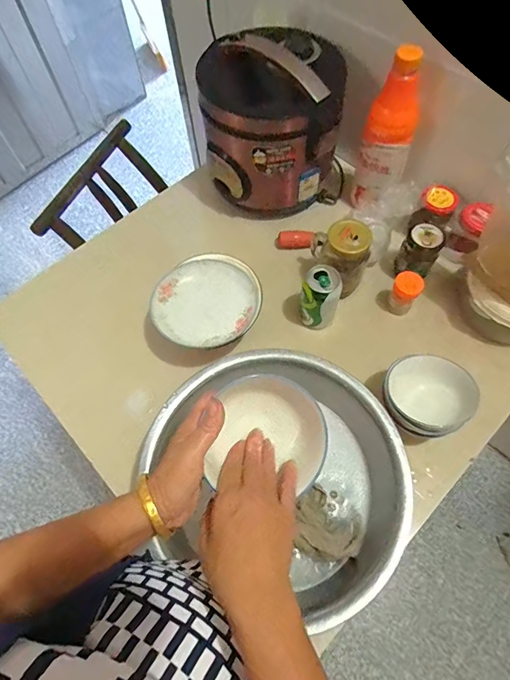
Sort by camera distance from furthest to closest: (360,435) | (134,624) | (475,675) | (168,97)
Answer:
(168,97), (475,675), (360,435), (134,624)

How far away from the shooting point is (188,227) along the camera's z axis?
0.871m

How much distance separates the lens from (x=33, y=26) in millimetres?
1667

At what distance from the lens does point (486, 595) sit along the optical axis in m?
1.086

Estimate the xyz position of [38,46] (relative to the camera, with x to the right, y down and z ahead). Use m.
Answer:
(-0.912, -1.239, 1.723)

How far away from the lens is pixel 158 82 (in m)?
2.196

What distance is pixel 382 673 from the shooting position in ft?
3.342

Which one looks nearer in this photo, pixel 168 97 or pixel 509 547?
pixel 509 547

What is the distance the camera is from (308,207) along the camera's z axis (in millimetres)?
876

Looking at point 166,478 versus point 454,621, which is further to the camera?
point 454,621

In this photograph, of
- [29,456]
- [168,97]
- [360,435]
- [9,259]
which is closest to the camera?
[360,435]

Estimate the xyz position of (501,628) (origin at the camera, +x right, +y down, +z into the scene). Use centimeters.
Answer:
(63.4, 74.1, 105.0)

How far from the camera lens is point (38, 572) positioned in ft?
1.002

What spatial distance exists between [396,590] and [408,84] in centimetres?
118.2

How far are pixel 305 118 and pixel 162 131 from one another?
1.579 meters

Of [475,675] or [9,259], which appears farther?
[9,259]

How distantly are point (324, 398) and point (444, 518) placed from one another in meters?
0.816

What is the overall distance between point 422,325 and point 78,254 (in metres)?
0.696

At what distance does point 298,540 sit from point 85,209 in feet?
5.355

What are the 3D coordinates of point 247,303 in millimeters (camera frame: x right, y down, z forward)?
(-12, -60, 678)

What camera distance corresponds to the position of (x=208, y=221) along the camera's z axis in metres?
0.871

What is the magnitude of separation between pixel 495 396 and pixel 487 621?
0.773m

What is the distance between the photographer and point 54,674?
213mm
